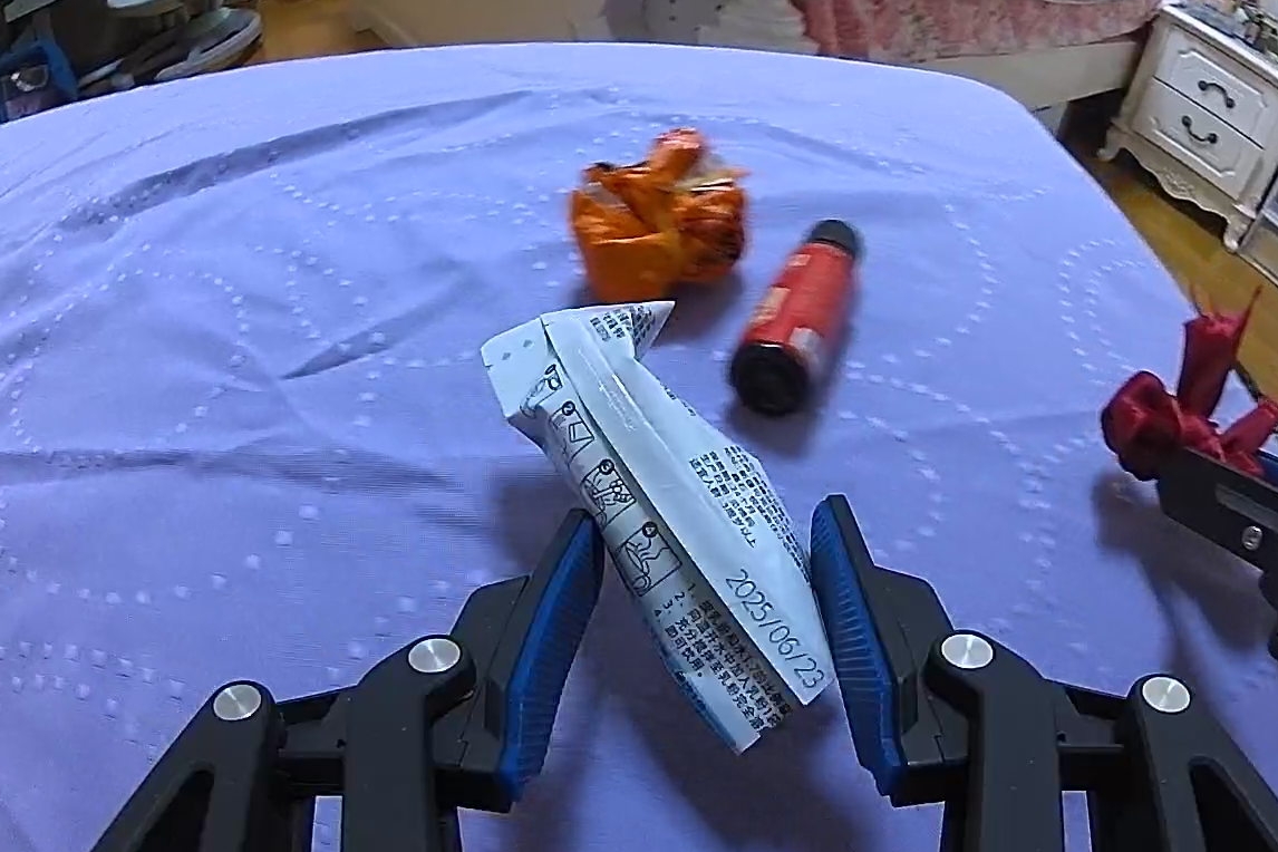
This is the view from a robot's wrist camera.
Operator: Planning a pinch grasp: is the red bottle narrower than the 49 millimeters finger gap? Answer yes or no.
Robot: yes
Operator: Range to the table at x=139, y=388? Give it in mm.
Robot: 151
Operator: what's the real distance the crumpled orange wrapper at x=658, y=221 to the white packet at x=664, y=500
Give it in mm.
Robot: 100
